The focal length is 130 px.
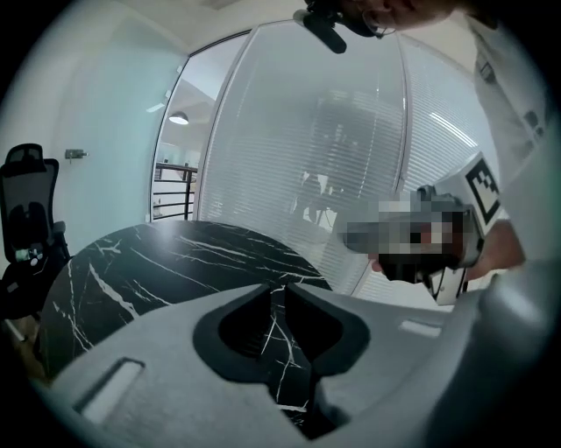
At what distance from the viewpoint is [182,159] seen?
2.24 m

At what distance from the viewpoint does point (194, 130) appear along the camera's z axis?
6.870 feet

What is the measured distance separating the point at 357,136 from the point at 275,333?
79.5 cm

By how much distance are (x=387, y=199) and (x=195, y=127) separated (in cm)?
328.9

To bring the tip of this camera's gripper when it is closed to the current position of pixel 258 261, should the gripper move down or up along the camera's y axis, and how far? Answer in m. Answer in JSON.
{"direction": "down", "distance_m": 0.083}

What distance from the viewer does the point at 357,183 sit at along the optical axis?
555mm

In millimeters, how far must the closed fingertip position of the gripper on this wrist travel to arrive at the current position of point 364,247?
77

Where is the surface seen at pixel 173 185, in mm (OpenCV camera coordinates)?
(-1599, -560, 1631)

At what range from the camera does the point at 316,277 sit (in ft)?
1.42

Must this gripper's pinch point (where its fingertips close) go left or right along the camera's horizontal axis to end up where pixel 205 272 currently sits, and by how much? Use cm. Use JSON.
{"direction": "left", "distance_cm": 21.3}

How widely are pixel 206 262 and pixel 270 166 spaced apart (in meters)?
0.53

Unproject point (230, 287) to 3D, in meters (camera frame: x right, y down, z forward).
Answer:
(-0.124, 0.166, 0.304)

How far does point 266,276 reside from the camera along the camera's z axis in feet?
1.26

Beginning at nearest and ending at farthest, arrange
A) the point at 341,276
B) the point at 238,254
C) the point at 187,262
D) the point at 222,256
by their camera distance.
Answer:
the point at 187,262
the point at 222,256
the point at 238,254
the point at 341,276

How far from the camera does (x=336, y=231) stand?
2.025 ft

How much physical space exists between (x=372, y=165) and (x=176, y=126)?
3773mm

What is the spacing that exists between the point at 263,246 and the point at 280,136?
55.9cm

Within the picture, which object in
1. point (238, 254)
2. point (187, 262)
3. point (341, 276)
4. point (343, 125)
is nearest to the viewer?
point (187, 262)

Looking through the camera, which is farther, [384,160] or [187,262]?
[384,160]

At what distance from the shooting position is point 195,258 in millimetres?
361

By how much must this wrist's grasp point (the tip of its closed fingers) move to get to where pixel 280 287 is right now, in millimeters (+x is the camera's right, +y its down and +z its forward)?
(-5, 132, 242)

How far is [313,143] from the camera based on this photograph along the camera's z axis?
0.58m

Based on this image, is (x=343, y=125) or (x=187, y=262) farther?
(x=343, y=125)

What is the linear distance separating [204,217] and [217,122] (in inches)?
25.45

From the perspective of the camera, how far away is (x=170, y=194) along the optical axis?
64.35 inches

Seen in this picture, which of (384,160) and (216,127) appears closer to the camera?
(384,160)

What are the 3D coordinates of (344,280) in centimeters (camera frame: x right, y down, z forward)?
(34.6, 31.5, 64.1)
